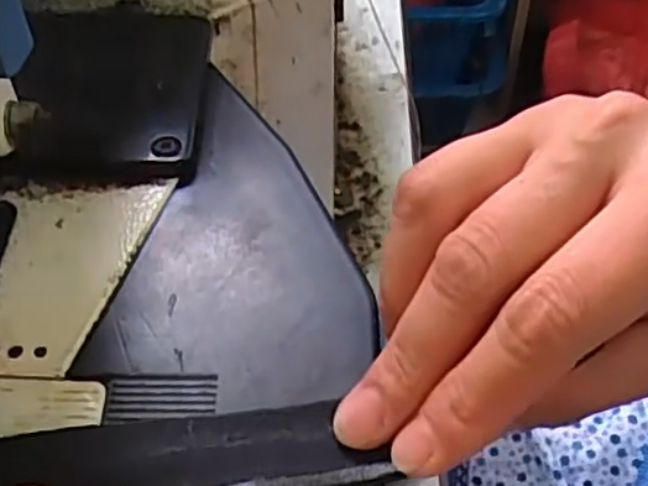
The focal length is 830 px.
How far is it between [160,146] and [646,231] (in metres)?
0.152

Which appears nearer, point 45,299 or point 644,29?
point 45,299

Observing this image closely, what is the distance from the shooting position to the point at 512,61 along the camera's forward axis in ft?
3.793

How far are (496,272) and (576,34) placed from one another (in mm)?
1295

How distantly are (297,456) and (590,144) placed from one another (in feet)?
0.330

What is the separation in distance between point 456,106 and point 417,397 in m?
0.974

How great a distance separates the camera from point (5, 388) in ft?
0.709

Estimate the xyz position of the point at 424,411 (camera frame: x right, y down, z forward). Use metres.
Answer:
(0.023, 0.038, 0.188)

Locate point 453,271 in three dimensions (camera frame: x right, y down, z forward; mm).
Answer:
(29, 6, 184)

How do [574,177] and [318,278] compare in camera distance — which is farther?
[318,278]

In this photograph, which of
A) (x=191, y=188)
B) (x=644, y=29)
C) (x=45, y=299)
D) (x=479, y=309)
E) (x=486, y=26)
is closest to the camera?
(x=479, y=309)

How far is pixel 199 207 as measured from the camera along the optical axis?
25.6 centimetres

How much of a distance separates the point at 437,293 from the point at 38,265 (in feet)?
0.399

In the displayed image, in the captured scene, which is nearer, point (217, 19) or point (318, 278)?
point (318, 278)

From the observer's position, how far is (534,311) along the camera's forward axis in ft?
0.568

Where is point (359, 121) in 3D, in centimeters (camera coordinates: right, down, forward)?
(2.3, -7.7, 52.8)

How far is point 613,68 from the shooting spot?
140.4 centimetres

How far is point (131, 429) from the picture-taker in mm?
204

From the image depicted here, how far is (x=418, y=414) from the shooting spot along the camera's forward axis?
0.621 feet

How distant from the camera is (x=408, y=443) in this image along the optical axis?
0.189 m

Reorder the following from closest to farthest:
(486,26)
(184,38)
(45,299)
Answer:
(45,299)
(184,38)
(486,26)

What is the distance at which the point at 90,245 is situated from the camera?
0.809 feet
